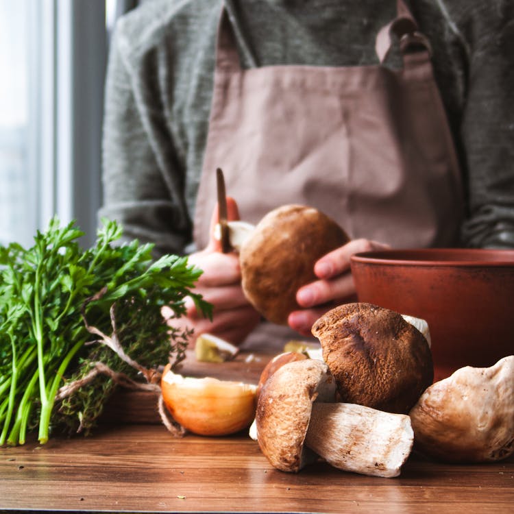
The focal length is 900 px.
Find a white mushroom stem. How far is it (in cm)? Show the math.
Pixel: (360, 438)
Edges: (309, 425), (409, 450)
Size in pixels = √((409 - 309)² + (450 - 425)²) = 103 px
True size ≈ 7.4 cm
Distance from the camera = focal length · true size / size in pixels = 900 · 7.4 / 103 = 64.7 cm
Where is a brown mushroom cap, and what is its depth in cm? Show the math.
Pixel: (286, 257)
Edges: (254, 306), (314, 209)
Size in pixels = √((314 - 254)² + (306 - 209)²) = 114 px
True size ≈ 11.4 cm
Distance from the camera = focal length · true size / size in pixels = 900 · 11.4 / 114 = 90.0 cm
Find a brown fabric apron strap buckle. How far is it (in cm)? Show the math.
Pixel: (414, 42)
Edges: (399, 41), (431, 46)
Size in pixels = √((431 - 399)² + (46 - 41)²) = 32 px
True size ≈ 4.2 cm
Distance from the camera = focal length · true size / size in pixels = 900 · 4.2 / 32 = 118.1 cm
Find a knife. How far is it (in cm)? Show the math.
Pixel: (223, 212)
Edges: (218, 168), (226, 253)
Size in pixels = √((226 - 218)² + (253 - 168)²) = 85 px
True size ≈ 8.6 cm
Distance from the camera = focal length · true size / size in pixels = 900 · 8.6 / 85 = 91.1 cm
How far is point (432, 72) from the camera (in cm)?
121.0
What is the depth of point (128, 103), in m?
1.332
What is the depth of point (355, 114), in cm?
120.7
